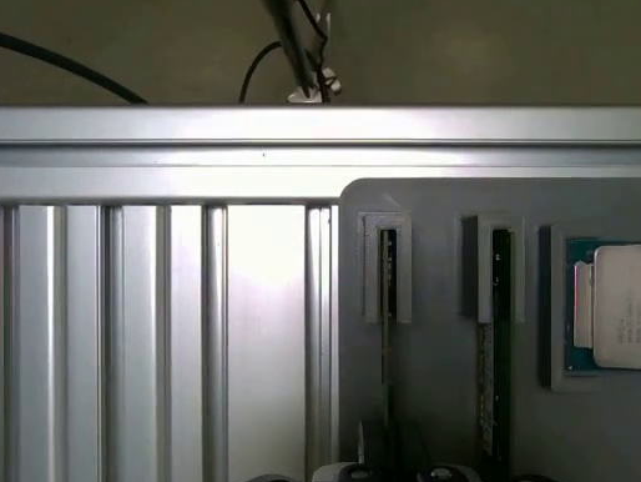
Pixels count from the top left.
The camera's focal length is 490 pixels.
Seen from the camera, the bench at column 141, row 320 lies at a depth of 19cm.
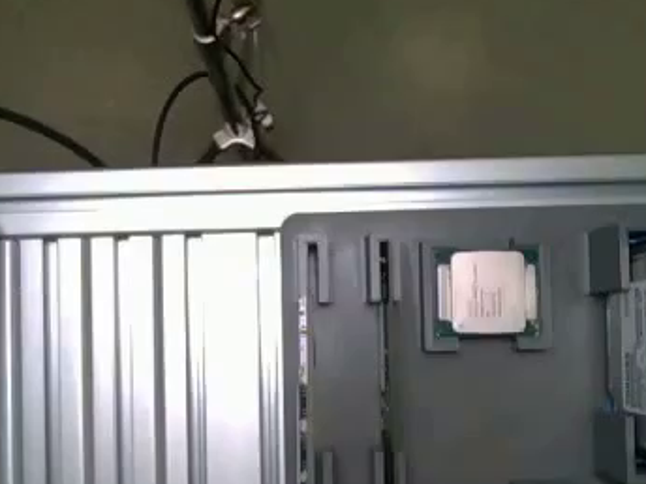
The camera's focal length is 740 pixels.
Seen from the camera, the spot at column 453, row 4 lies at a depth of 135cm.
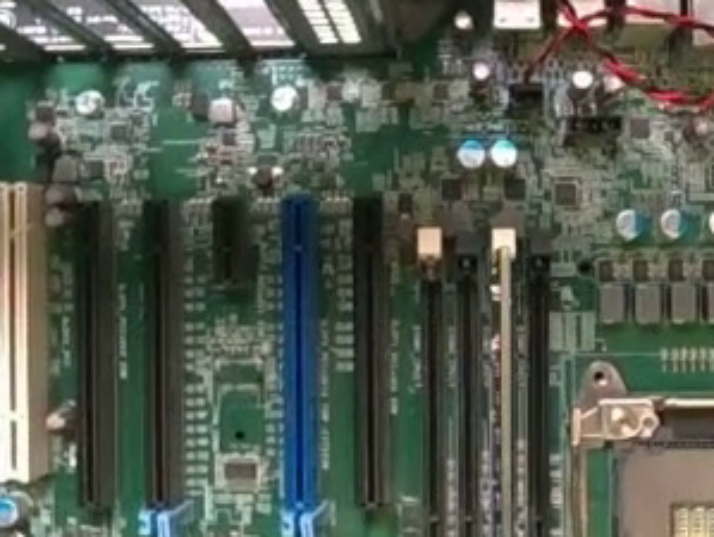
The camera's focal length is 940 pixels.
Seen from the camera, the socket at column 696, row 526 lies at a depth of 27cm.
